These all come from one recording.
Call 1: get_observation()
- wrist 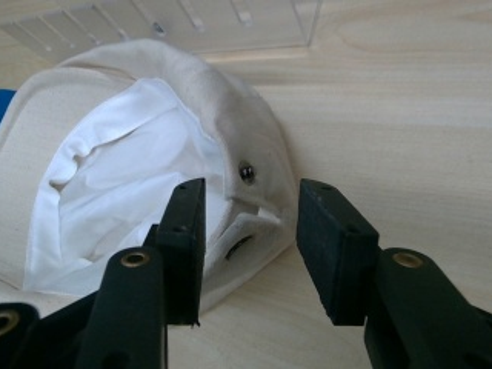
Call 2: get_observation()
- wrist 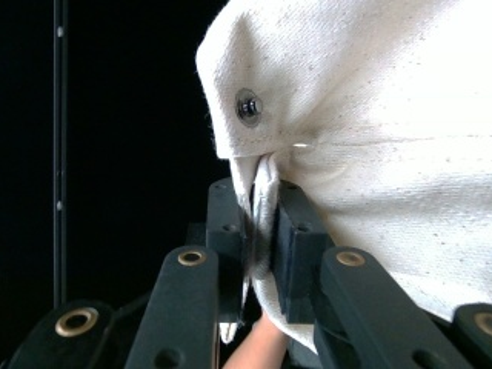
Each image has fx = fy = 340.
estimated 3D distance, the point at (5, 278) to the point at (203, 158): 74.5 cm
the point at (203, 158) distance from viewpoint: 120.7 cm
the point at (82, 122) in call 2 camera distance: 99.0 cm
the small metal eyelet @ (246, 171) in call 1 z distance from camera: 11.0 cm
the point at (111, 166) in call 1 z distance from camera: 25.0 cm
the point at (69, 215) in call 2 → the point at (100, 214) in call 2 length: 9.4 cm
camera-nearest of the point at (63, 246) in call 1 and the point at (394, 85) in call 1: the point at (394, 85) in call 1
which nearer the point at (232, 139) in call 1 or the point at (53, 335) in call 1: the point at (53, 335) in call 1
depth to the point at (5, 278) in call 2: 99.0 cm
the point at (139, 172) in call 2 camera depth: 111.1 cm
